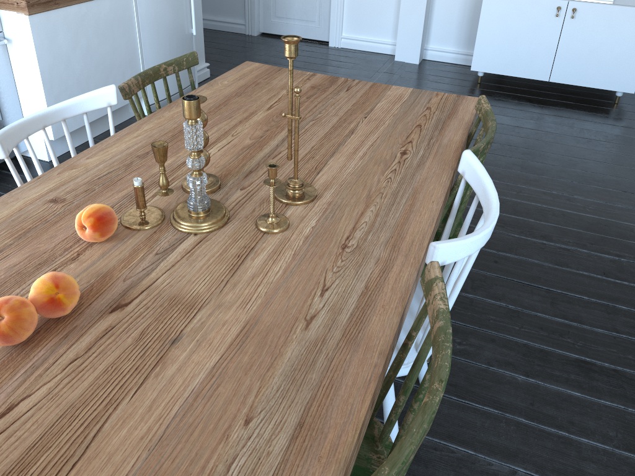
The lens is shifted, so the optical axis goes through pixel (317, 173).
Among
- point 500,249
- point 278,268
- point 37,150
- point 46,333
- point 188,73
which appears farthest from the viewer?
point 37,150

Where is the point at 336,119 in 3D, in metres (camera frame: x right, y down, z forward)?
(0.07, -0.18, 1.88)

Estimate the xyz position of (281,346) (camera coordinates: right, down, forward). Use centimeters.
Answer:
(-6, 30, 96)

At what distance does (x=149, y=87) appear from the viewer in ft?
11.8

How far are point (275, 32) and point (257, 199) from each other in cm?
447

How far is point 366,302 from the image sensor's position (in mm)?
1061

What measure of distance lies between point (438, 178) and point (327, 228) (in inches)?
16.1

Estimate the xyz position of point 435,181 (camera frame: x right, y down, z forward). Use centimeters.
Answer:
(33, 2, 150)

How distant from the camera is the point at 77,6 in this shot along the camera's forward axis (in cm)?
291

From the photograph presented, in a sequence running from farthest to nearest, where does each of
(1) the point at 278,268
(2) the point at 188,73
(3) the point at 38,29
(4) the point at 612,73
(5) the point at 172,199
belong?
(4) the point at 612,73, (3) the point at 38,29, (2) the point at 188,73, (5) the point at 172,199, (1) the point at 278,268

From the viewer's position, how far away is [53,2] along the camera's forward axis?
9.03 ft

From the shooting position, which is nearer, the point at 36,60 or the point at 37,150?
the point at 36,60

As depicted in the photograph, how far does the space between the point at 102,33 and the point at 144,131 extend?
170 cm

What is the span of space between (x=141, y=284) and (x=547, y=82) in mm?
4313

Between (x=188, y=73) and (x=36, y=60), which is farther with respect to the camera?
(x=36, y=60)

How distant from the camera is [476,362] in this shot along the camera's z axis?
1872mm

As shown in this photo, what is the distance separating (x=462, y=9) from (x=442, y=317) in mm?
4367

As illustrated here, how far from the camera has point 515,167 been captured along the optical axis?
10.5 ft

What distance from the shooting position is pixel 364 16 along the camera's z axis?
16.8 ft

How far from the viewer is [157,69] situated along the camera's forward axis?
2003mm

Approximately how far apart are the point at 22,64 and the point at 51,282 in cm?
223

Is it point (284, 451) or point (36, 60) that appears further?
point (36, 60)

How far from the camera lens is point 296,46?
1.23 meters
